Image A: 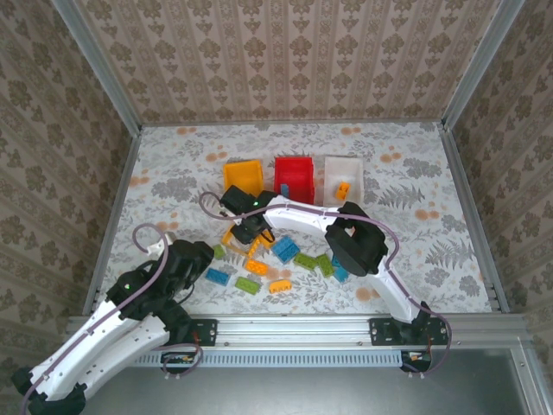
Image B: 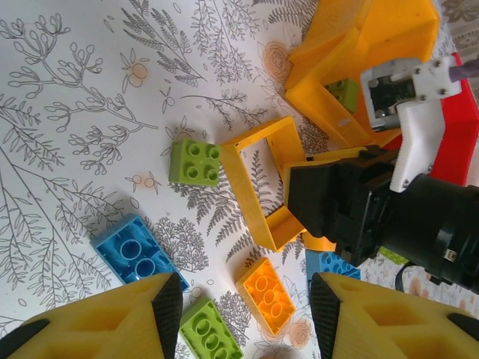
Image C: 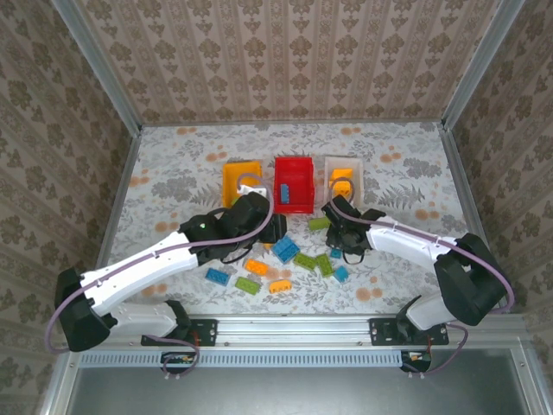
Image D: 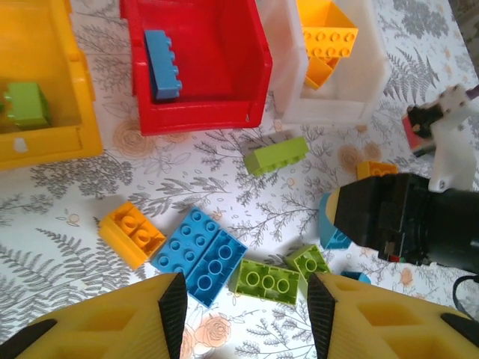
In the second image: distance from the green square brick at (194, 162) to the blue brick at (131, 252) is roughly 7.4 cm
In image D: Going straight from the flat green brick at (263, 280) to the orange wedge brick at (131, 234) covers 12.8 cm.
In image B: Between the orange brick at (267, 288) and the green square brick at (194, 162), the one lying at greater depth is the orange brick.
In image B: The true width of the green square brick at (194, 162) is 3.7 cm.
